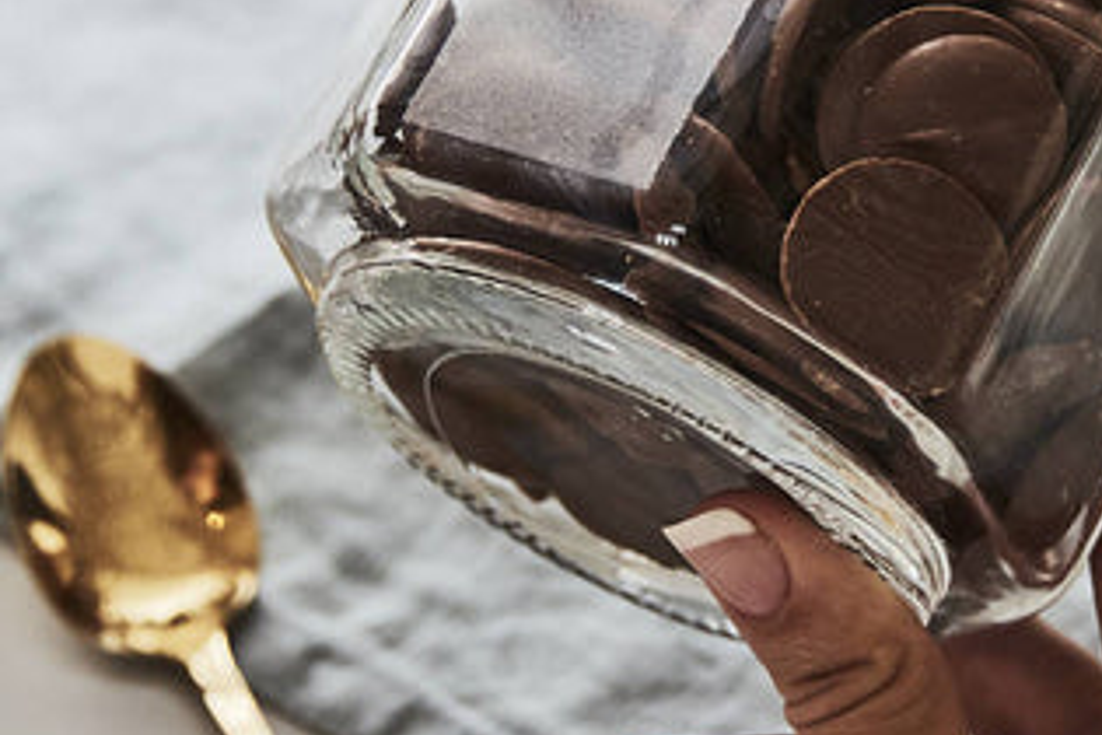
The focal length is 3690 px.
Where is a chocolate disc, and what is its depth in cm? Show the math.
Location: (893, 267)
Endpoints: (827, 176), (960, 365)
Span in pixels = √((960 - 827)² + (365 - 176)²) = 231 px
Real span ≈ 2.4 cm
Depth = focal length · real span / span in pixels = 3690 · 2.4 / 231 = 38.3 cm
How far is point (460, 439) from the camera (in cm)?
45.2
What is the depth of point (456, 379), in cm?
43.8
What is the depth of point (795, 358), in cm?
39.0
